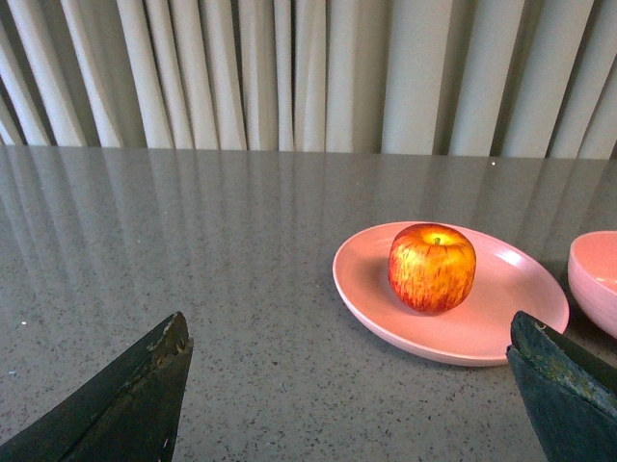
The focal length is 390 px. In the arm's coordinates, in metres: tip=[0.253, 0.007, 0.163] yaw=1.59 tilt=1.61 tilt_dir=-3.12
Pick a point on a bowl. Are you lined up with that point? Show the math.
Bowl: pixel (592, 262)
Where the gripper would land if it went straight down: below the image
Error right in the image ~ 0.256 m
Error up in the image ~ 0.218 m
Image right, in the arm's axes = (cos(yaw), sin(yaw)) = (cos(1.59), sin(1.59)) = (-0.019, 1.000)
Image up, in the arm's axes = (-sin(yaw), cos(yaw)) = (-1.000, -0.019)
Move = error right * image right + error up * image up = 0.256 * (-0.019, 1.000) + 0.218 * (-1.000, -0.019) = (-0.223, 0.252) m
New position = tip + move = (0.253, 0.007) + (-0.223, 0.252) = (0.030, 0.259) m
Distance to move = sqrt((-0.223)**2 + 0.252**2) = 0.337 m
Lined up (within 0.02 m)? 0.337 >= 0.02, so no
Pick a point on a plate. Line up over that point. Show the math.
Plate: pixel (469, 334)
Where the gripper would land if it went straight down: below the image
Error right in the image ~ 0.126 m
Error up in the image ~ 0.156 m
Image right, in the arm's axes = (cos(yaw), sin(yaw)) = (cos(1.59), sin(1.59)) = (-0.019, 1.000)
Image up, in the arm's axes = (-sin(yaw), cos(yaw)) = (-1.000, -0.019)
Move = error right * image right + error up * image up = 0.126 * (-0.019, 1.000) + 0.156 * (-1.000, -0.019) = (-0.158, 0.123) m
New position = tip + move = (0.253, 0.007) + (-0.158, 0.123) = (0.095, 0.130) m
Distance to move = sqrt((-0.158)**2 + 0.123**2) = 0.200 m
Lined up before the move (within 0.02 m)? 0.200 >= 0.02, so no
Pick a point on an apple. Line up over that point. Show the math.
Apple: pixel (431, 259)
Where the gripper would land if it went straight down: below the image
Error right in the image ~ 0.087 m
Error up in the image ~ 0.169 m
Image right, in the arm's axes = (cos(yaw), sin(yaw)) = (cos(1.59), sin(1.59)) = (-0.019, 1.000)
Image up, in the arm's axes = (-sin(yaw), cos(yaw)) = (-1.000, -0.019)
Move = error right * image right + error up * image up = 0.087 * (-0.019, 1.000) + 0.169 * (-1.000, -0.019) = (-0.171, 0.084) m
New position = tip + move = (0.253, 0.007) + (-0.171, 0.084) = (0.082, 0.091) m
Distance to move = sqrt((-0.171)**2 + 0.084**2) = 0.191 m
Lined up before the move (within 0.02 m)? 0.191 >= 0.02, so no
